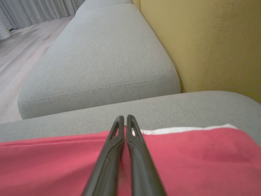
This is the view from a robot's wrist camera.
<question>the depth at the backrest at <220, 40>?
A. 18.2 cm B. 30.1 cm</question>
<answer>B</answer>
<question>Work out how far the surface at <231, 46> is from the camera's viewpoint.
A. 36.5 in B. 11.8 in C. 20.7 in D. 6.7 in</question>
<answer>B</answer>
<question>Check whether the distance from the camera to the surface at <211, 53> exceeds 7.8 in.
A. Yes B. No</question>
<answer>A</answer>
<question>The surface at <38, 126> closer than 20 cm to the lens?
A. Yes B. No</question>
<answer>B</answer>
